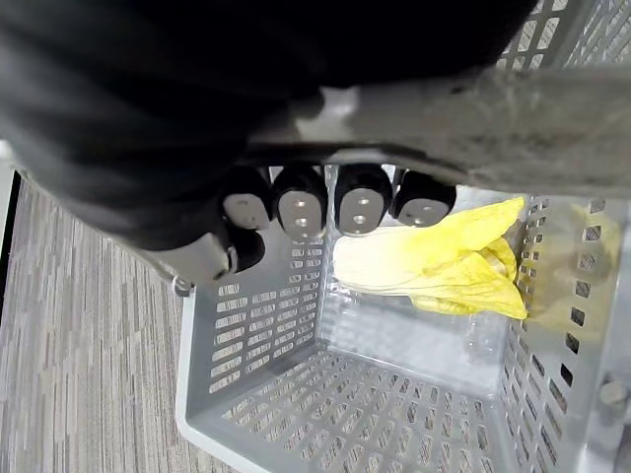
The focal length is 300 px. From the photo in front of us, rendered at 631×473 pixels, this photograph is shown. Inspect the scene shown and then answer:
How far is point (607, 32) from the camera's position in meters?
0.163

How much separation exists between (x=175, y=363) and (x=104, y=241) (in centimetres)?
68.9

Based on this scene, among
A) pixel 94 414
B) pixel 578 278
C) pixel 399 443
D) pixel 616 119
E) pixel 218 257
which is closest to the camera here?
pixel 616 119

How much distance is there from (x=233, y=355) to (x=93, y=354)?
1159mm

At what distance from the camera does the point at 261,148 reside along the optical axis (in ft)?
0.240

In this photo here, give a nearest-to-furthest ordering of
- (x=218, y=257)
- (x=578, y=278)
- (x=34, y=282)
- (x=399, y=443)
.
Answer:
(x=218, y=257)
(x=578, y=278)
(x=399, y=443)
(x=34, y=282)

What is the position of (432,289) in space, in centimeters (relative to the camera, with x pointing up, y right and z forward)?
(-4.0, 12.1, 29.0)

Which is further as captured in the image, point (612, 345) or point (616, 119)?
point (612, 345)

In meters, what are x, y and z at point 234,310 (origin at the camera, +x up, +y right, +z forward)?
(-0.057, -0.067, 0.272)

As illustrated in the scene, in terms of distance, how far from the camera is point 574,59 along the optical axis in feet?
0.585

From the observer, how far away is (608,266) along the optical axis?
0.371 ft

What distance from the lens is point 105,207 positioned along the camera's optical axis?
0.063 metres

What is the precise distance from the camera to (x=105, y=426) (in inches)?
39.21

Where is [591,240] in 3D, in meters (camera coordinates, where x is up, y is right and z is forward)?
(0.003, 0.127, 0.132)

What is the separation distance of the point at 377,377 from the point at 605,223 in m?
0.228

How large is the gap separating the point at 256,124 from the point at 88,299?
4.788 feet

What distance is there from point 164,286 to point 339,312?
2.728ft

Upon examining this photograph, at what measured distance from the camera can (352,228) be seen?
0.304ft

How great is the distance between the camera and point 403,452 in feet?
0.698

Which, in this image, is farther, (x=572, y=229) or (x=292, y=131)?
(x=572, y=229)

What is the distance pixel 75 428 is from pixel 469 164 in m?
1.504

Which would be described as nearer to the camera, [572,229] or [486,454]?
[572,229]

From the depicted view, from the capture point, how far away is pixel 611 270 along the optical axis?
0.354 feet
